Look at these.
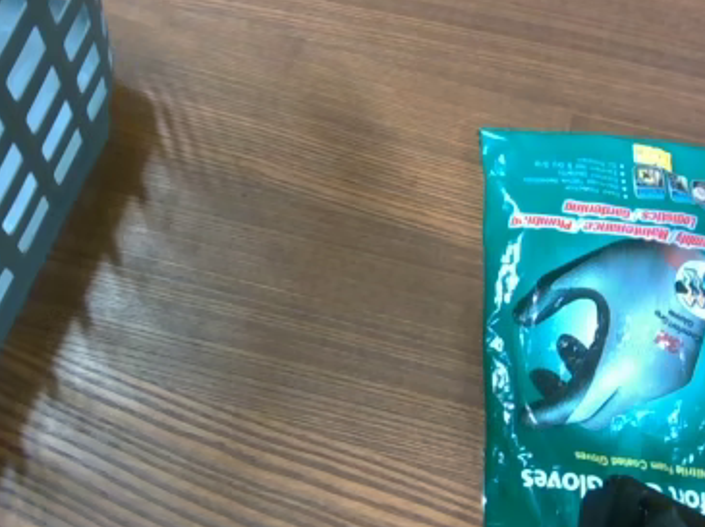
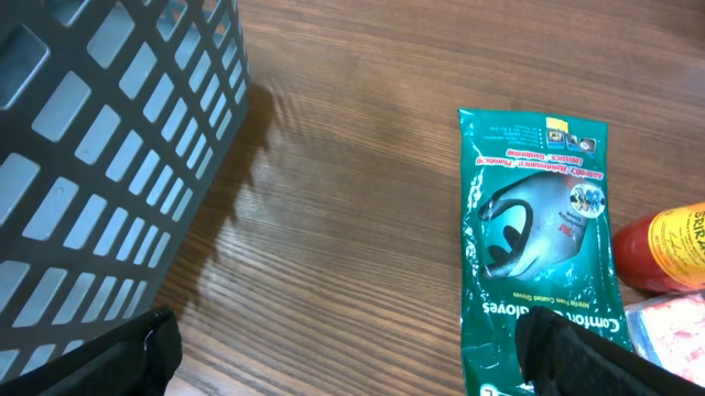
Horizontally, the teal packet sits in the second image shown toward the right.
